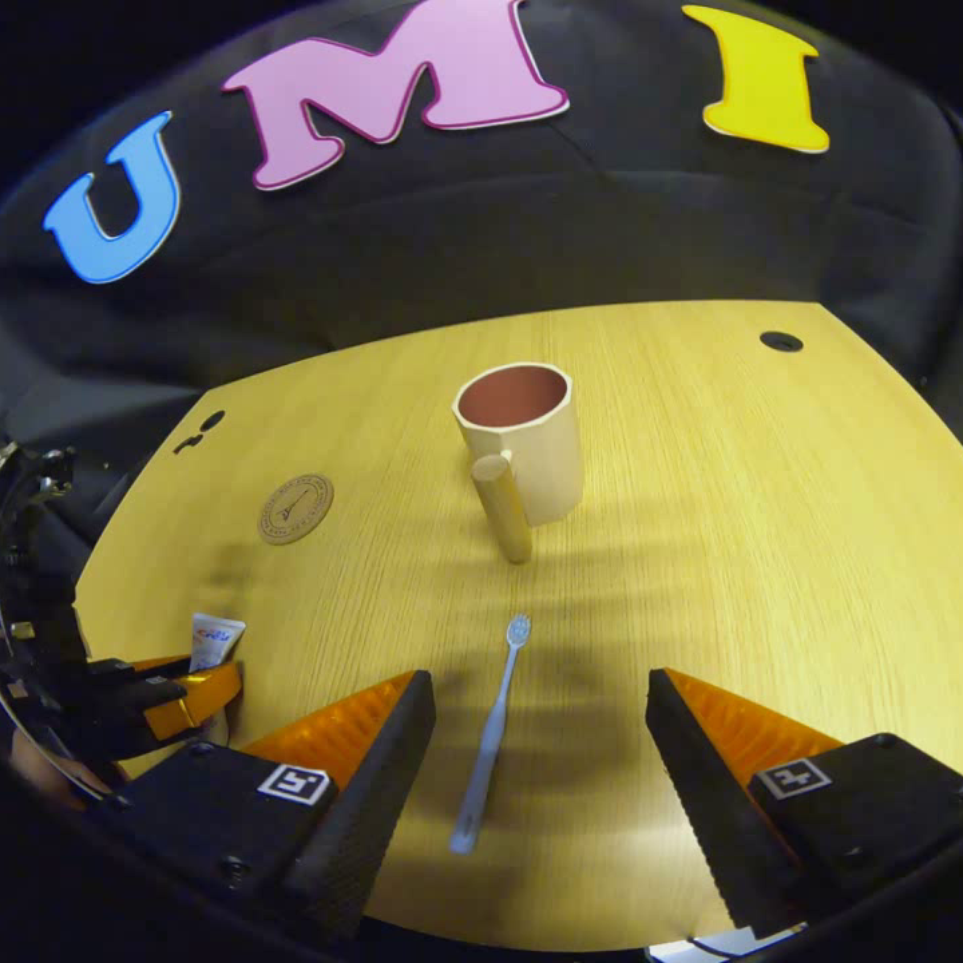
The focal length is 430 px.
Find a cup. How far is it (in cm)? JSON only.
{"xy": [515, 412], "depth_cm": 31.2}
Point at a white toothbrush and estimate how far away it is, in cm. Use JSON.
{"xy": [486, 764], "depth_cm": 19.6}
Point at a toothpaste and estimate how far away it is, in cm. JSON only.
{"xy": [218, 633], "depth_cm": 27.5}
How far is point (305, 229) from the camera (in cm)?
37.9
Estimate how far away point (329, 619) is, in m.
0.29
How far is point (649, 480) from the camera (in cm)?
32.5
